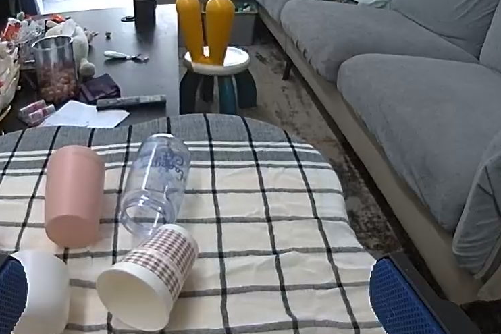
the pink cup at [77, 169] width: 66 millimetres
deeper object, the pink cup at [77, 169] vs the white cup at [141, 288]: the pink cup
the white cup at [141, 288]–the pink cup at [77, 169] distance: 185 millimetres
